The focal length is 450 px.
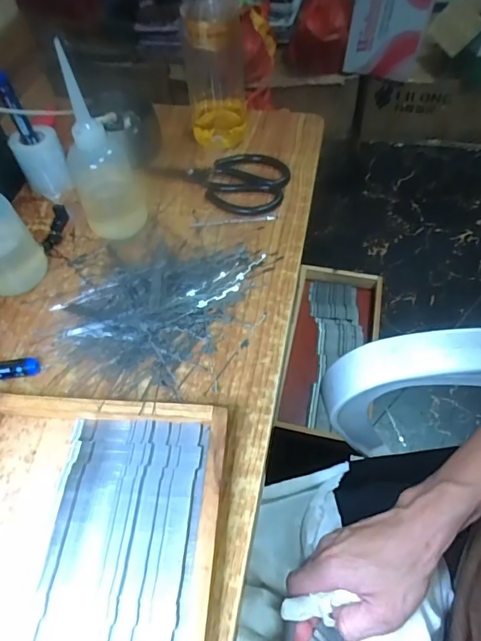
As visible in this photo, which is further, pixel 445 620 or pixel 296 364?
pixel 296 364

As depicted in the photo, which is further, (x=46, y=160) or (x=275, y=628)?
(x=46, y=160)

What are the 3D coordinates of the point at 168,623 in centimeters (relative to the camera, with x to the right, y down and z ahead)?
(-4.5, 18.7, 27.7)

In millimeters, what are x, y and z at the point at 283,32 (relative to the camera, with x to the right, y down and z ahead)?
(171, -1151, 1789)

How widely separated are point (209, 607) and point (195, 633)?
1.6 centimetres

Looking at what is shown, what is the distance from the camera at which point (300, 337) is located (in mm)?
1103

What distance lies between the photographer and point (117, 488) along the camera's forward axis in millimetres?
328

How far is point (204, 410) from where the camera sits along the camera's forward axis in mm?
346

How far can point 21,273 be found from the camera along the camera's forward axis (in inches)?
17.62

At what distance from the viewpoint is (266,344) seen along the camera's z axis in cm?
40.6

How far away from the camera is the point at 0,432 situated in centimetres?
36.1

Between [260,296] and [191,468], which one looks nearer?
[191,468]

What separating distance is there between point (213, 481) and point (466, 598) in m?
0.255

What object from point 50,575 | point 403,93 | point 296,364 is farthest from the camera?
point 403,93

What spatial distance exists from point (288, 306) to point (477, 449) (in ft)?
0.689

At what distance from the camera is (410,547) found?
0.368 meters

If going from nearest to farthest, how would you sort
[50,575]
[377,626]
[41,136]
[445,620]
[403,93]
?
[50,575] → [377,626] → [445,620] → [41,136] → [403,93]

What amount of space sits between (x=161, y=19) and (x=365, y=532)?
207.8cm

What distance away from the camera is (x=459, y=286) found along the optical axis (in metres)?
1.391

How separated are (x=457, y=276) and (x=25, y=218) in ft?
4.243

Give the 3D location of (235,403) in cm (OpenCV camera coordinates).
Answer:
(-0.4, 6.9, 37.2)

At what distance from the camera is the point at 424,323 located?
4.321ft

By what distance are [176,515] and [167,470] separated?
1.27 inches
